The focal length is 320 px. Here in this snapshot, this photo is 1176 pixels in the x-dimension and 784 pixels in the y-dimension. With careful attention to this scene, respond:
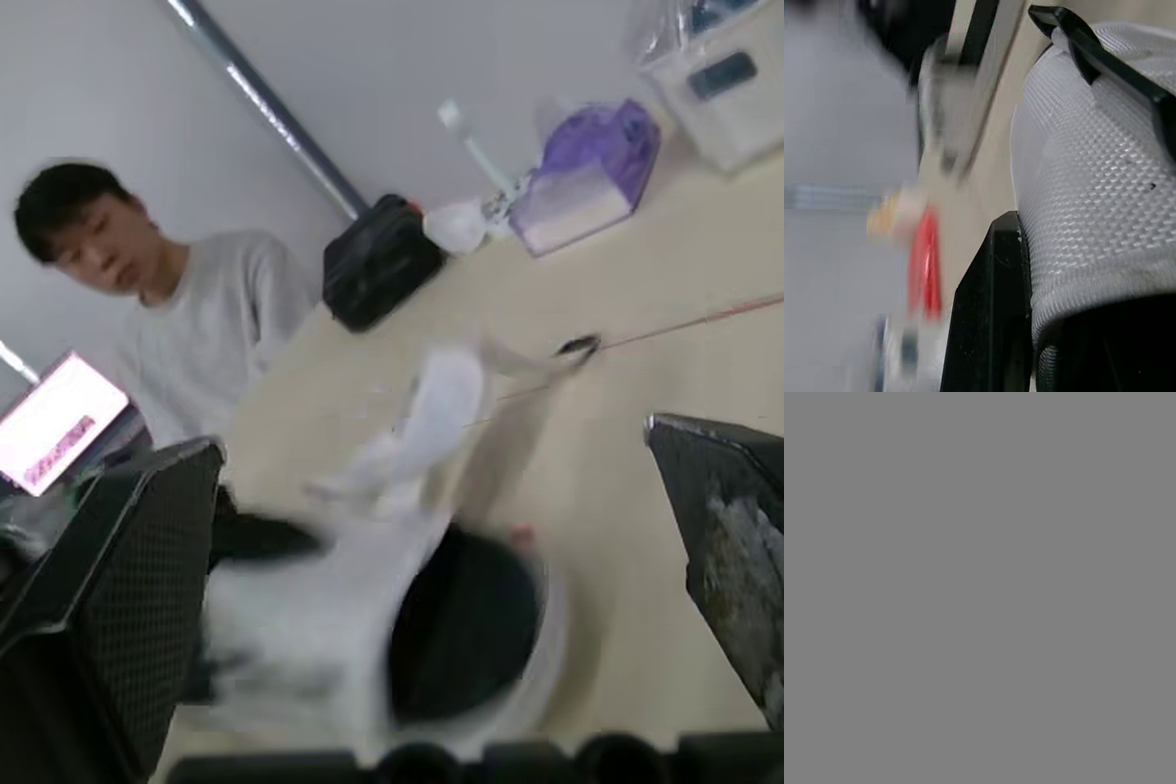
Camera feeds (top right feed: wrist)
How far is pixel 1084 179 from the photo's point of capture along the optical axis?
64 mm

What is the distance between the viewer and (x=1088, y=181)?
0.207 feet

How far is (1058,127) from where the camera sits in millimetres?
81

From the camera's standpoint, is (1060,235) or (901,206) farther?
(901,206)

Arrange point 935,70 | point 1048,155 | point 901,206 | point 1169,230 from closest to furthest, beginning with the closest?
point 1169,230, point 1048,155, point 935,70, point 901,206

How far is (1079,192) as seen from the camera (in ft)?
0.208

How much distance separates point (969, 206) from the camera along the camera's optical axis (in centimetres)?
44.1

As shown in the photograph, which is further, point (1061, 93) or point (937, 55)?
point (937, 55)

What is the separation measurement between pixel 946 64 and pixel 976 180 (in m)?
0.144

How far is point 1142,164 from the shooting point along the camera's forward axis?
0.059 meters

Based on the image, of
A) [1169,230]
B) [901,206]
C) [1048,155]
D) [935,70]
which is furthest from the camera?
[901,206]

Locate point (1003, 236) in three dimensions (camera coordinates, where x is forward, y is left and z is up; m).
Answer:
(0.068, -0.005, -0.009)

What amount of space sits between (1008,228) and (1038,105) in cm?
4.6

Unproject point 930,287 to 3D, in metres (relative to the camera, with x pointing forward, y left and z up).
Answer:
(0.485, 0.075, -0.136)

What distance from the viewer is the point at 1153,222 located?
0.055m

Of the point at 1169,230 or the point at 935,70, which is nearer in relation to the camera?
the point at 1169,230

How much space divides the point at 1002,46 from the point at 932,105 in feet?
0.337

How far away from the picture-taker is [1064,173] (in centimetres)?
6.9

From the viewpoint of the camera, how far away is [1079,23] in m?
0.078

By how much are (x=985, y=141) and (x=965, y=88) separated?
2.68 inches

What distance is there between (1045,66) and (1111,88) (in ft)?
0.151

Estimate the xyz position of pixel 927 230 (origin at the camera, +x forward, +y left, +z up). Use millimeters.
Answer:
(574, 92, -61)

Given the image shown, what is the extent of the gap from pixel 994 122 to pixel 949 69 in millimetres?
77
